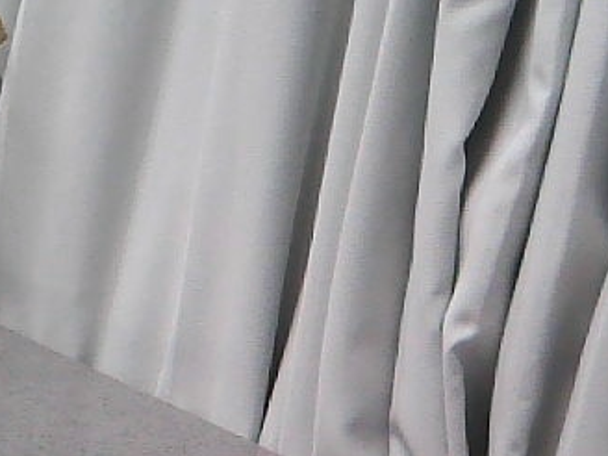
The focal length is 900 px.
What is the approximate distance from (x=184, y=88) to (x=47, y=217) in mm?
176

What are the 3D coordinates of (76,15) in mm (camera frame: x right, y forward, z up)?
(-188, 800, 177)

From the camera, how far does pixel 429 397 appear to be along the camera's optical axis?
0.597 m

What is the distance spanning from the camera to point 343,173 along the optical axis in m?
0.637

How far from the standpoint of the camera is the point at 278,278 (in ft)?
2.300

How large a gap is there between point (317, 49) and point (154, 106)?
0.179 metres

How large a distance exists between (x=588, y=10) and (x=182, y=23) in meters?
0.369

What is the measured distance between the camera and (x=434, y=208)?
1.918 feet

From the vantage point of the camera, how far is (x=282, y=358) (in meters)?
0.698

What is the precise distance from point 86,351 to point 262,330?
0.651ft

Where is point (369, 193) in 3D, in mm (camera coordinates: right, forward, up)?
(45, 618, 23)

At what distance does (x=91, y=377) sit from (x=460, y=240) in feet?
1.182

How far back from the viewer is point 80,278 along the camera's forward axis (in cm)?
81.6

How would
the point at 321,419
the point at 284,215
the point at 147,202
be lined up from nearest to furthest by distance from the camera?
the point at 321,419 < the point at 284,215 < the point at 147,202

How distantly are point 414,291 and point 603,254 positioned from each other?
127 mm

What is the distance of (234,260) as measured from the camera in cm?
70.4

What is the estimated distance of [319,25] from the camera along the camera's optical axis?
0.689 meters

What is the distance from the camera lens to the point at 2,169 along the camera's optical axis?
85.6cm

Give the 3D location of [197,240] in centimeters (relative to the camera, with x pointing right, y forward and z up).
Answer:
(-8.3, 72.6, -1.0)

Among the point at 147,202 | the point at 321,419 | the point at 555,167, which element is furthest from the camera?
the point at 147,202

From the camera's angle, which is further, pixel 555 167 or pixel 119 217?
pixel 119 217

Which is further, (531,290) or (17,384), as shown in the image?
(17,384)
